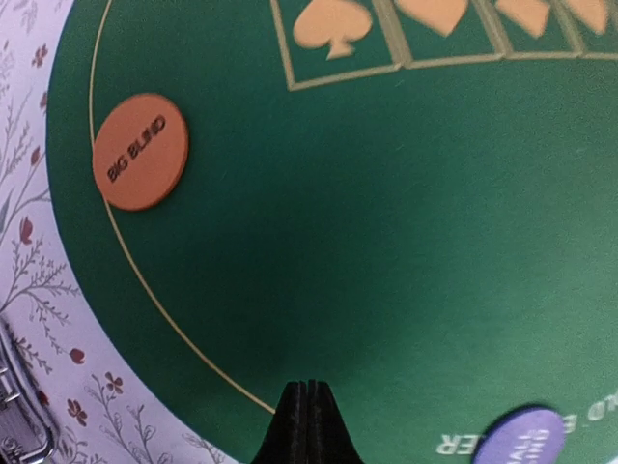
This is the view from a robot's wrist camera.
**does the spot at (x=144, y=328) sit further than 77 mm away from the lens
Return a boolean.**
True

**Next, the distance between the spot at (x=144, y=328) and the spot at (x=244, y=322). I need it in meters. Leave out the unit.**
0.047

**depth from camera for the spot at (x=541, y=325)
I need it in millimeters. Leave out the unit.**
103

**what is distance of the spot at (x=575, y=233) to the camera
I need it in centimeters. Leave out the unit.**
10.1

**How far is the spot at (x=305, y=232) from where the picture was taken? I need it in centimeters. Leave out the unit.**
11.5

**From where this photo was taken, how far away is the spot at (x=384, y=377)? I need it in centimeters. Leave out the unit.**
11.2

